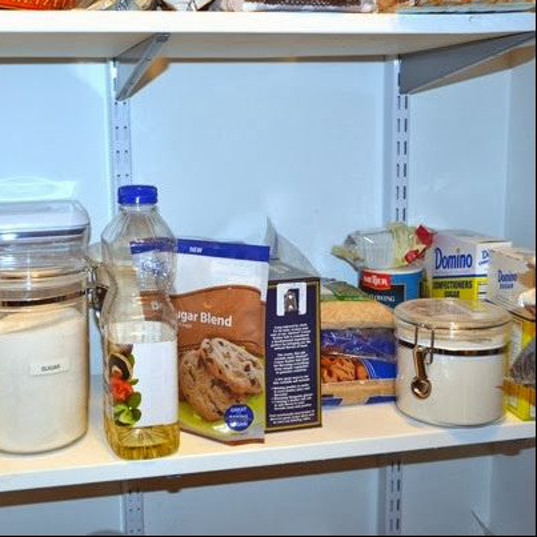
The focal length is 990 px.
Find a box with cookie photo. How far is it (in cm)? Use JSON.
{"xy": [220, 337], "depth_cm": 103.9}
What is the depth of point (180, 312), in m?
1.052
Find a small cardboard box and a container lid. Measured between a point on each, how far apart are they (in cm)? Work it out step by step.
Small cardboard box: at (292, 349), depth ≈ 106.6 cm
Container lid: at (24, 220), depth ≈ 108.9 cm
Gap in the image plane ≈ 32.2 cm
Depth gap = 108.9 − 106.6 = 2.3 cm
Total distance = √(gap in the image plane² + depth gap²) = √(32.2² + 2.3²) = 32.3 cm
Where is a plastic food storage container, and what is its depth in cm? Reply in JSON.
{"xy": [29, 351], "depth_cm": 98.8}
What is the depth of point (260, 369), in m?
1.037
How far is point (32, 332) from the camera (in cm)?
98.8
